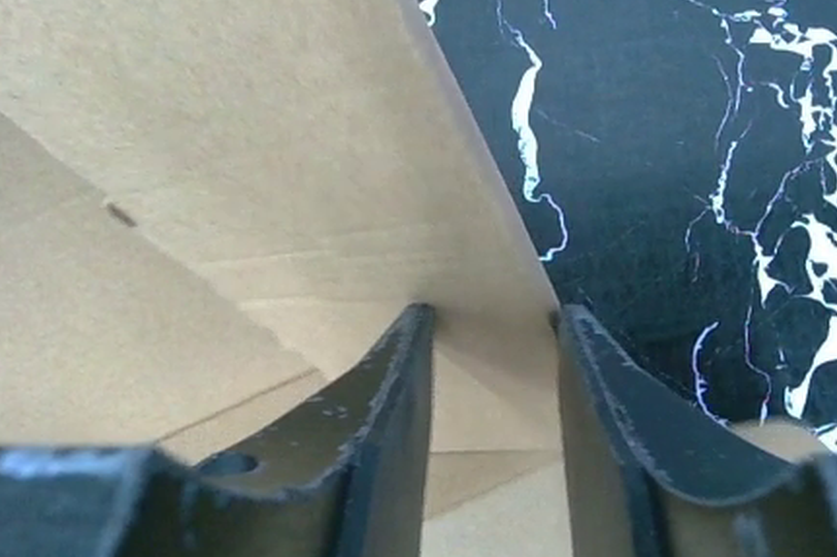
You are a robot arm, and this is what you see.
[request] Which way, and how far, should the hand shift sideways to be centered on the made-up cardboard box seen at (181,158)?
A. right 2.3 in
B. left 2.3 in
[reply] B
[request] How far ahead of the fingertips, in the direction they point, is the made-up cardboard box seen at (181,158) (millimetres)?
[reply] 19 mm
